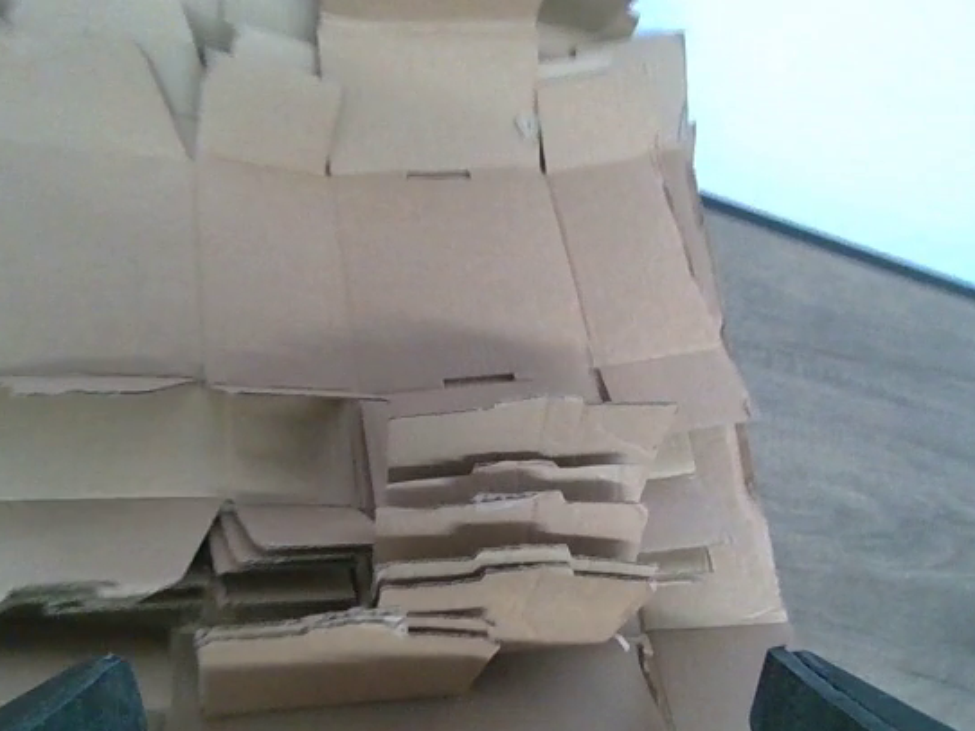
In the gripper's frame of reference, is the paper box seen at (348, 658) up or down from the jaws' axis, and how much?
7.4 cm down
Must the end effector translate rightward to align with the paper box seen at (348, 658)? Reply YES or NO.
NO
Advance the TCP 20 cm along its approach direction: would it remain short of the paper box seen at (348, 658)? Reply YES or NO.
NO
